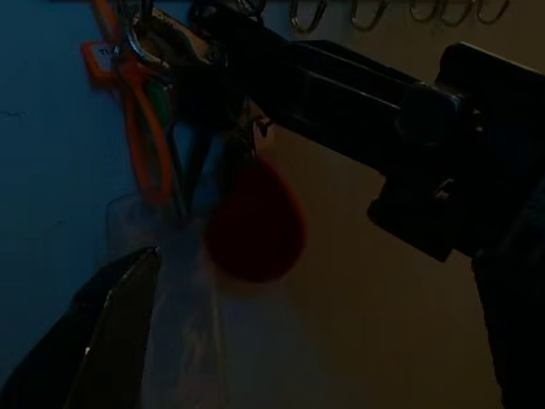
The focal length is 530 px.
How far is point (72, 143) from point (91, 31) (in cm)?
3.2

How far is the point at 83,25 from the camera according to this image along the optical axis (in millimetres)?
150

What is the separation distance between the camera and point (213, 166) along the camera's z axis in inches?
7.22

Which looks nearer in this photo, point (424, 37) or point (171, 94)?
point (171, 94)

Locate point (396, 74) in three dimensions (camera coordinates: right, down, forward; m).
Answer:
(0.033, -0.035, 0.141)

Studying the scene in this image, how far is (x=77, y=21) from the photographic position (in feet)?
0.49

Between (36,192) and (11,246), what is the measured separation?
1.6cm

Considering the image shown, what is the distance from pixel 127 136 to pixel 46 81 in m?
0.03

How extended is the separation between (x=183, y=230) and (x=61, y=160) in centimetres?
4.8

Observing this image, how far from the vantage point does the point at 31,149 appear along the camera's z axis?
0.480 ft

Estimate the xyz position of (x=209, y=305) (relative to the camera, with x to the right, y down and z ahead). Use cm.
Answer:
(-2.3, 3.7, 19.5)

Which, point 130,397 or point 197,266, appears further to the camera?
point 197,266

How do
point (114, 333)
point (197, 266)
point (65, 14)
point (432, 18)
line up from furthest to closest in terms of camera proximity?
1. point (432, 18)
2. point (197, 266)
3. point (65, 14)
4. point (114, 333)

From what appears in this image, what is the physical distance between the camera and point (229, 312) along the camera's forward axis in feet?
0.66

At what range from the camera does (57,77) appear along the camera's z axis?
0.484ft

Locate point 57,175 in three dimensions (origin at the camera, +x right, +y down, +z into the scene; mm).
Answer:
(-61, -8, 152)

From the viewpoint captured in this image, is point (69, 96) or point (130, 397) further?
point (69, 96)

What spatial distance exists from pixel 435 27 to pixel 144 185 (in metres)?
0.17

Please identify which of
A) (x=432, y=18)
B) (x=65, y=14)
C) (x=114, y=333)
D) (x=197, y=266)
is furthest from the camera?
(x=432, y=18)

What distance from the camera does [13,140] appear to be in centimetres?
14.3

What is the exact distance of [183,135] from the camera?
172mm

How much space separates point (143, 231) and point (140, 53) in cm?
5.6

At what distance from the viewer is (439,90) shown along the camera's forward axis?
124 mm
